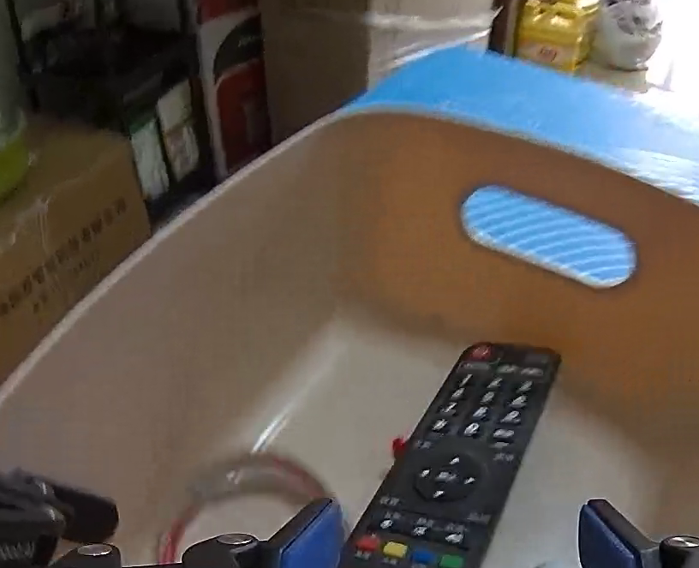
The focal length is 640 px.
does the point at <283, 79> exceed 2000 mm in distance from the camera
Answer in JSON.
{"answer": false}
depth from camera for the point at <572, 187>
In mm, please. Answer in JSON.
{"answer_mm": 259}
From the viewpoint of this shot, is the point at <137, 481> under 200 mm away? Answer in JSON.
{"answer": false}
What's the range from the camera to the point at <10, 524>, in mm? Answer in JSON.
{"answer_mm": 146}
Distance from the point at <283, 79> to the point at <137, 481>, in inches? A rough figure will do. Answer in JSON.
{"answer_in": 40}
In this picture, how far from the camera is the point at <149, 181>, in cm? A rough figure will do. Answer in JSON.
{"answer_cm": 113}
